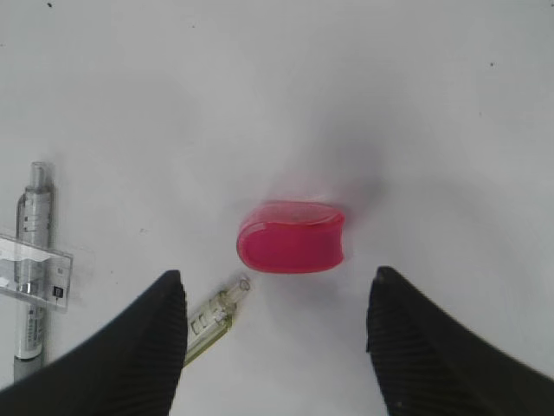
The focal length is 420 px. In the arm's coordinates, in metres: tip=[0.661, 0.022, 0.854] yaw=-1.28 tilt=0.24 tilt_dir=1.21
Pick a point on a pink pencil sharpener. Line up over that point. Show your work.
Pink pencil sharpener: pixel (292, 237)
Spot straight below the gripper: (289, 240)
Error right in the picture ≈ 0.000 m
Error up in the picture ≈ 0.001 m
Picture right, in the arm's axes = (cos(yaw), sin(yaw)) = (cos(-1.28), sin(-1.28)) = (0.287, -0.958)
Picture up, in the arm's axes = (-sin(yaw), cos(yaw)) = (0.958, 0.287)
Move = error right · picture right + error up · picture up = 0.000 · (0.287, -0.958) + 0.001 · (0.958, 0.287) = (0.001, 0.000) m
Target = tip + move = (0.661, 0.022) + (0.001, 0.000) = (0.662, 0.022) m
Length of the move = √(0.001² + 0.000²) = 0.001 m
Already lined up (within 0.02 m)? 0.001 < 0.02, so yes
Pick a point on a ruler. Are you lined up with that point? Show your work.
Ruler: pixel (35, 269)
Spot straight below the gripper: (289, 240)
Error right in the picture ≈ -0.120 m
Error up in the picture ≈ -0.030 m
Picture right, in the arm's axes = (cos(yaw), sin(yaw)) = (cos(-1.28), sin(-1.28)) = (0.287, -0.958)
Picture up, in the arm's axes = (-sin(yaw), cos(yaw)) = (0.958, 0.287)
Move = error right · picture right + error up · picture up = -0.120 · (0.287, -0.958) + (-0.030) · (0.958, 0.287) = (-0.063, 0.106) m
Target = tip + move = (0.661, 0.022) + (-0.063, 0.106) = (0.598, 0.128) m
Length of the move = √((-0.063)² + 0.106²) = 0.123 m
Lined up (within 0.02 m)? 0.123 ≥ 0.02, so no
